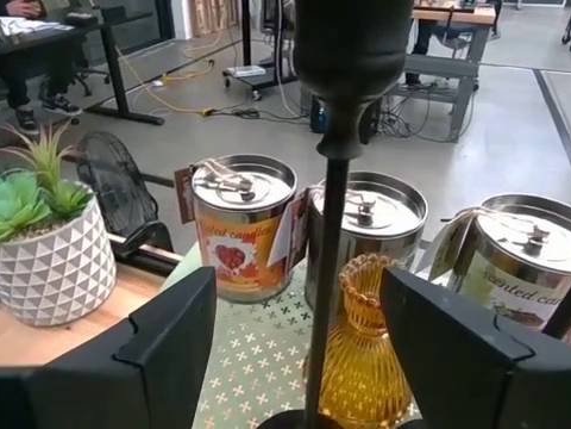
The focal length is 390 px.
**Can you tell if pixel x=439, y=205 is more than 1 m away from the camera?**
yes

**Can you tell if pixel x=400, y=38 is more than 0.033 m away from the camera?**
yes

**Can you tell if pixel x=270, y=393 is more than 0.1 m away from the camera?**
yes

**Can you tell if pixel x=22, y=98 is more than 1.4 m away from the camera?**
yes

**Can you tell if pixel x=107, y=25 is more than 6.1 m away from the camera?**
no

